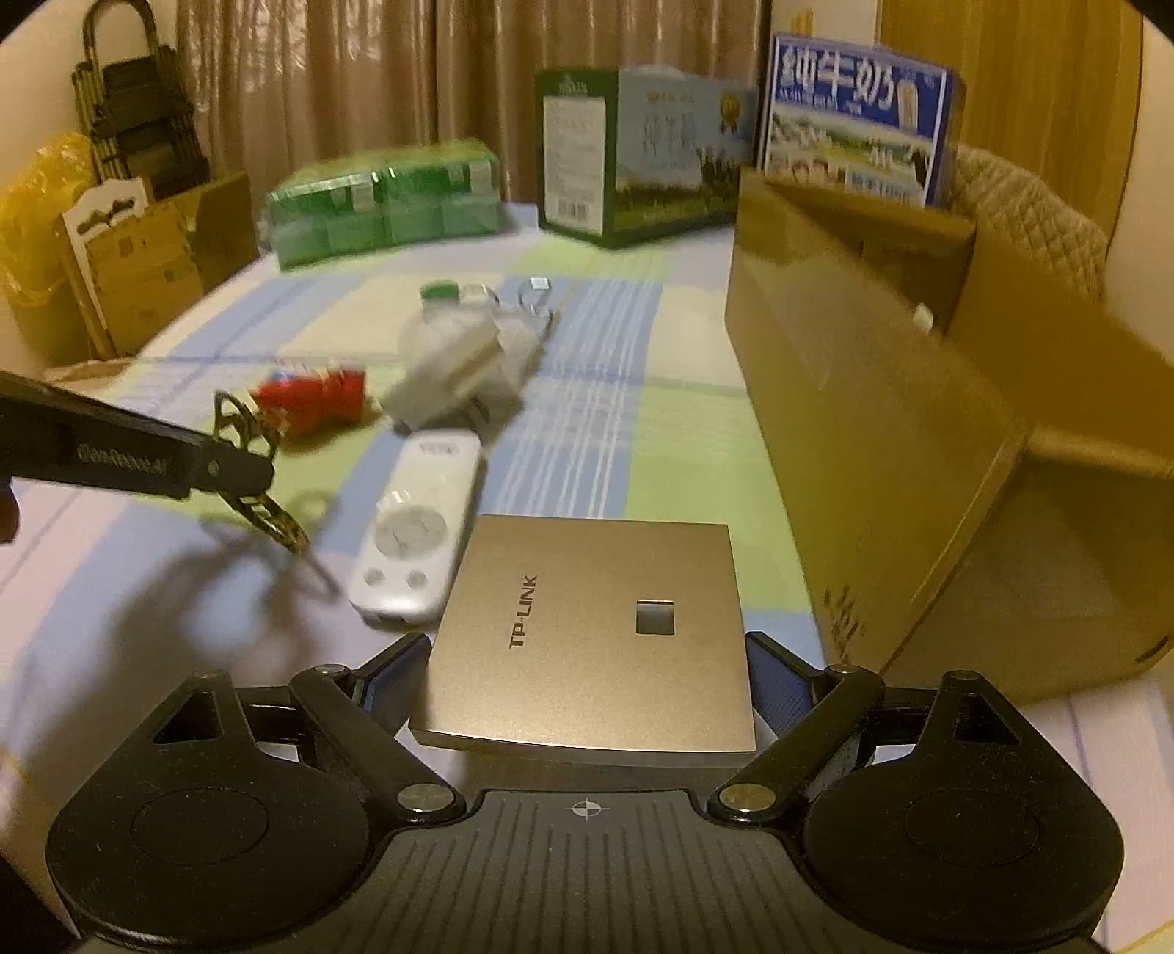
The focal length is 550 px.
Q: Is the width of the gold TP-LINK box @ x=594, y=630 larger than 40 mm?
[1] No [2] Yes
A: 2
Q: in this photo, which way does the gold TP-LINK box @ x=594, y=630 have to slide to end up at the open cardboard box @ x=916, y=410: right or left?
[1] left [2] right
A: 2
Q: Starting from the gold TP-LINK box @ x=594, y=630, which way in the image do you go to reach the open cardboard box @ x=916, y=410: up or down?
[1] down [2] up
A: 2
